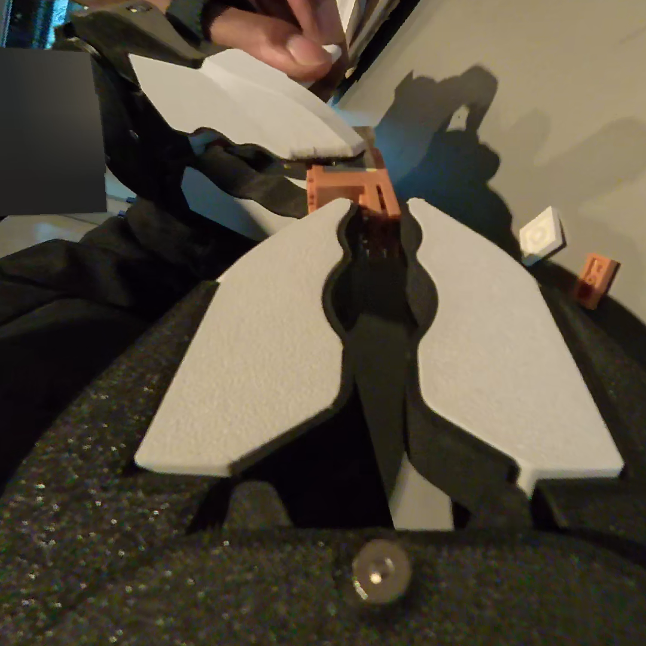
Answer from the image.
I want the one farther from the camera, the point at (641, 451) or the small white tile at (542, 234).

small white tile at (542, 234)

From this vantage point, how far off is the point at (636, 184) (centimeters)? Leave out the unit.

12.8

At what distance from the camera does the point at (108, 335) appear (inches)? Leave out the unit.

13.7

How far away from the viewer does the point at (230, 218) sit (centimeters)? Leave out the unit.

19.5

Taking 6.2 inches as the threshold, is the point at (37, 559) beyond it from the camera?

no

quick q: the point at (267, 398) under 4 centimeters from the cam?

no

